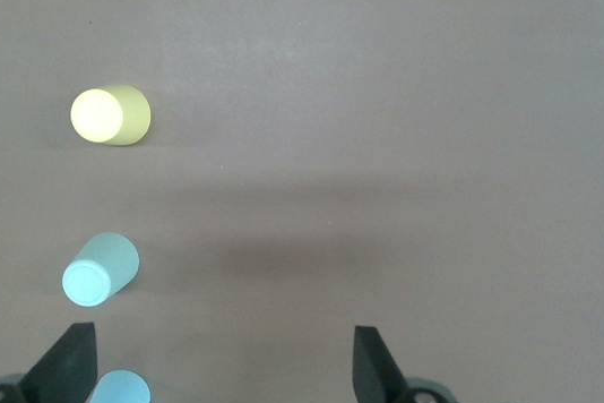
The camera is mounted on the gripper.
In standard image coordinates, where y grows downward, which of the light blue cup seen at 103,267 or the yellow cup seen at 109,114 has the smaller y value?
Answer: the yellow cup
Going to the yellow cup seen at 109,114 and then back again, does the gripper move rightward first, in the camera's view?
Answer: no
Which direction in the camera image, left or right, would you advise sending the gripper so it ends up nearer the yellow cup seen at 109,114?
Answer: left
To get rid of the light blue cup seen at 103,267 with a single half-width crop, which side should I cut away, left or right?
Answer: left
